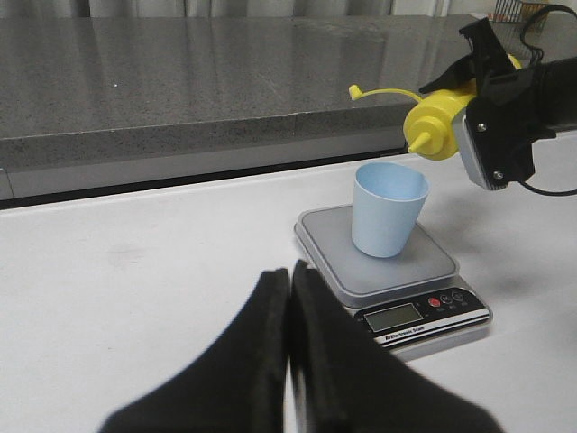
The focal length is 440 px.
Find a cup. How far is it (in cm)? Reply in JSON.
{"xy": [391, 191], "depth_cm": 48.3}
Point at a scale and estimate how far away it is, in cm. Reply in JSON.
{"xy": [409, 298], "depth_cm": 45.0}
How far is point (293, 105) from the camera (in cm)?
66.0
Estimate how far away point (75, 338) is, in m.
0.41
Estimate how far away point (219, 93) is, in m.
0.68
